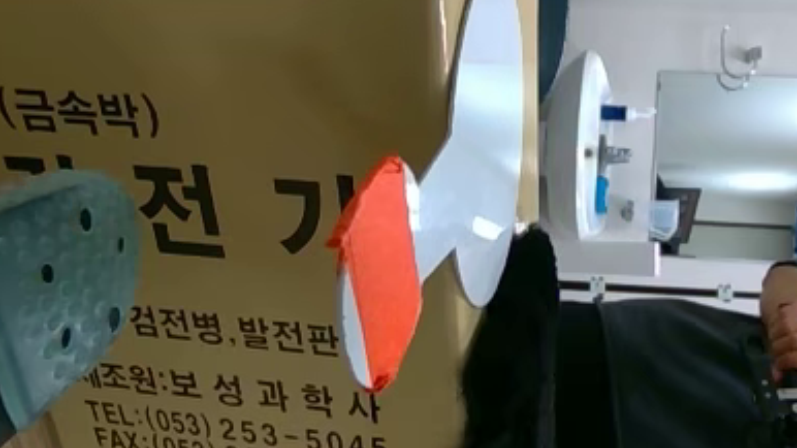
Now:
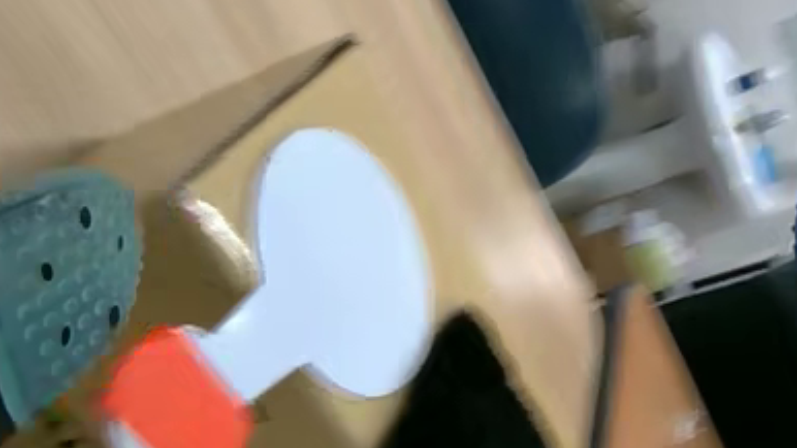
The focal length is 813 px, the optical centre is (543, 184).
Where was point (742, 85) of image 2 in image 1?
[605, 114]
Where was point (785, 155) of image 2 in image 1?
[619, 193]
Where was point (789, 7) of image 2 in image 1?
[669, 61]
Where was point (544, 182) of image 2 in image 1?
hidden
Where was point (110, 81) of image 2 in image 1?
out of view
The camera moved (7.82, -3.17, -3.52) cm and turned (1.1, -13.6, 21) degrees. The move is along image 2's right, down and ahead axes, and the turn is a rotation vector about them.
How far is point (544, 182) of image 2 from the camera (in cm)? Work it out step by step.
In image 1: hidden, so can't triangulate
Depth ≈ 72.3 cm
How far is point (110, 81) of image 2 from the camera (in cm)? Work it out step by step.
In image 1: out of view, so can't triangulate
Depth ≈ 28.8 cm
